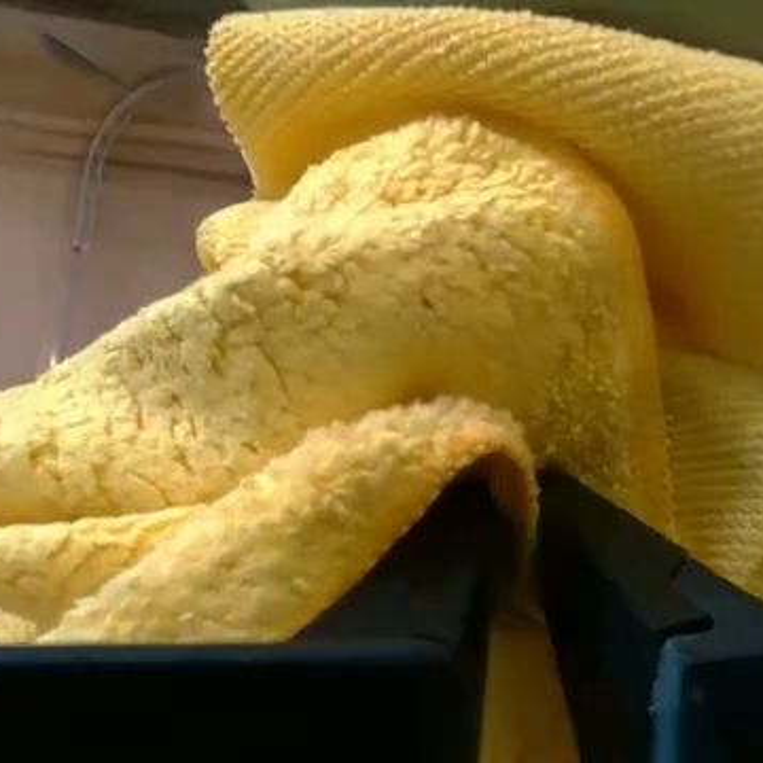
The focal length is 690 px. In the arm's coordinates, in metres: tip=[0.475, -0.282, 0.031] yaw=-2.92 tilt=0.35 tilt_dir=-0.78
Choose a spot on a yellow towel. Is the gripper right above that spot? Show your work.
Yellow towel: pixel (486, 458)
Going straight down, the gripper lands at: (525, 501)
Error right in the picture ≈ -0.003 m
Error up in the picture ≈ 0.010 m
Picture right, in the arm's axes = (cos(yaw), sin(yaw)) = (cos(-2.92), sin(-2.92)) = (-0.976, -0.220)
Picture up, in the arm's axes = (-sin(yaw), cos(yaw)) = (0.220, -0.976)
Move = error right · picture right + error up · picture up = -0.003 · (-0.976, -0.220) + 0.010 · (0.220, -0.976) = (0.005, -0.009) m
New position = tip + move = (0.475, -0.282) + (0.005, -0.009) = (0.480, -0.291) m
Distance to move = √(0.005² + (-0.009)²) = 0.010 m
Lined up (within 0.02 m)? 0.010 < 0.02, so yes
